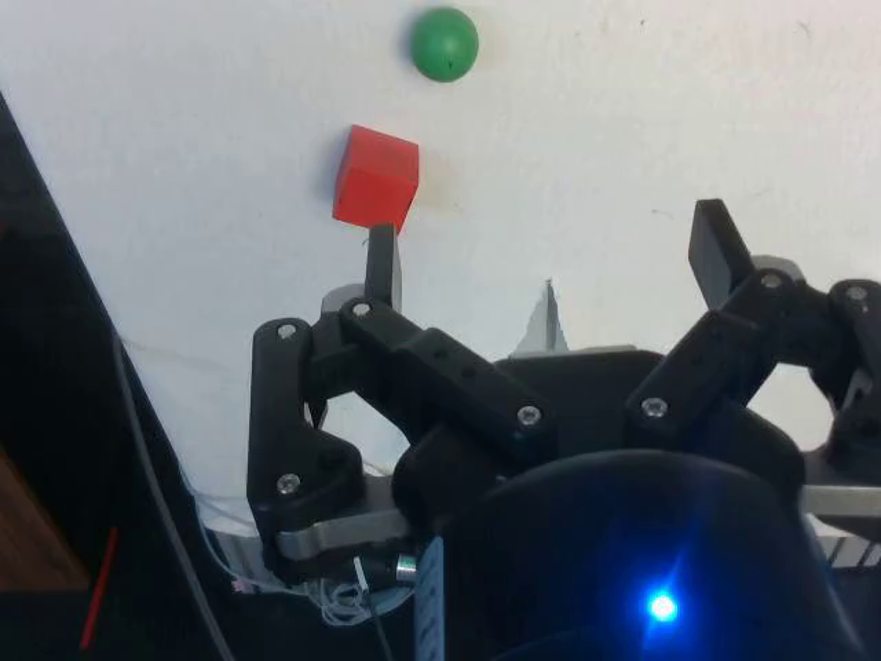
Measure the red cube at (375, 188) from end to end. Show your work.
Actual span ≈ 6.6 cm
Opposite edges: (364, 226), (391, 136)
Apparent span = √((391 − 364)² + (226 − 136)²) = 94 px
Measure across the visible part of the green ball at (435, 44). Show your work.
Actual span ≈ 4.2 cm
Opposite edges: (410, 44), (478, 44)
Apparent span = 478 − 410 = 68 px
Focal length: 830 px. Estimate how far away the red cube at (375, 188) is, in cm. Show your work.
Distance = focal length × actual span / apparent span = 830 × 6.6 / 94 = 58.3 cm
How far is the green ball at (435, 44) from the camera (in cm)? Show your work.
Distance = focal length × actual span / apparent span = 830 × 4.2 / 68 = 51.3 cm
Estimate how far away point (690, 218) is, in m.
0.656
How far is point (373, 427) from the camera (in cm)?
83.7
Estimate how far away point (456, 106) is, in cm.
58.4
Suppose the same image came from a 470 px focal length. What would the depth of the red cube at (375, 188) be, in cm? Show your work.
Distance = focal length × actual span / apparent span = 470 × 6.6 / 94 = 33.0 cm
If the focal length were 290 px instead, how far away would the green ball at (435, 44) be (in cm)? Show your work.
Distance = focal length × actual span / apparent span = 290 × 4.2 / 68 = 17.9 cm
